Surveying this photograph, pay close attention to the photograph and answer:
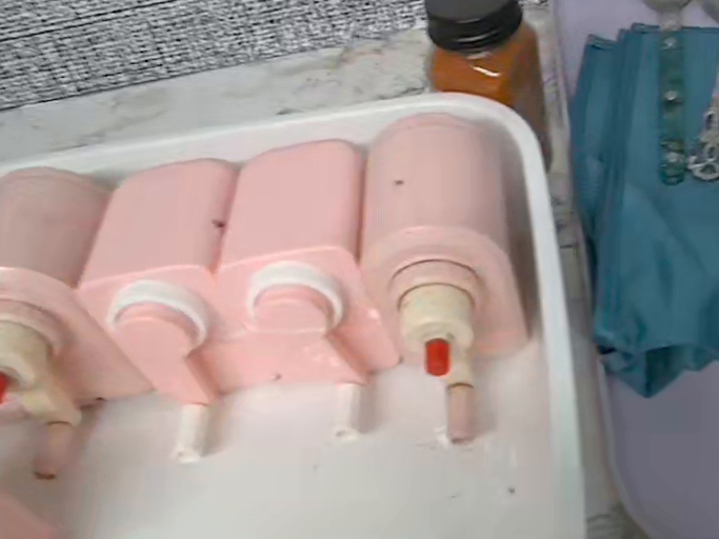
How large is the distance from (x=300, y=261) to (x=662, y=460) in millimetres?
154

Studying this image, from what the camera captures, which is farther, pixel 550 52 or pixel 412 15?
pixel 412 15

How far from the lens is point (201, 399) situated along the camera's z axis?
1.072ft

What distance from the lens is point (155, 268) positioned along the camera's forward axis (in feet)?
0.955

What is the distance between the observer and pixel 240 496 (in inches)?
12.11

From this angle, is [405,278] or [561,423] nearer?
[561,423]

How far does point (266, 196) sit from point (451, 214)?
0.084 metres

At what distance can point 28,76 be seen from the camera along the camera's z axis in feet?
2.025

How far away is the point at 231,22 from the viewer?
0.564 meters

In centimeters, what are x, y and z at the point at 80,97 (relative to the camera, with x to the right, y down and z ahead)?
(-19.4, -11.9, 57.2)

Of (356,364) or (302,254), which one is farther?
(356,364)

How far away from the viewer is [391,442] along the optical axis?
299mm

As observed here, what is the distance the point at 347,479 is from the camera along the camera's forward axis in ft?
0.972

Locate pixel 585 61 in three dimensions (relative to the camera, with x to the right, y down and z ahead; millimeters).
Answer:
(138, -119, 408)

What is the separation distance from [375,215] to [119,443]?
0.534ft

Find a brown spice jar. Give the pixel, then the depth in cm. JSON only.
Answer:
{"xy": [483, 50], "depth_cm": 30.0}

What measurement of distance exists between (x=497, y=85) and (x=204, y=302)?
0.148 meters

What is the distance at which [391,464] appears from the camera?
29.3cm
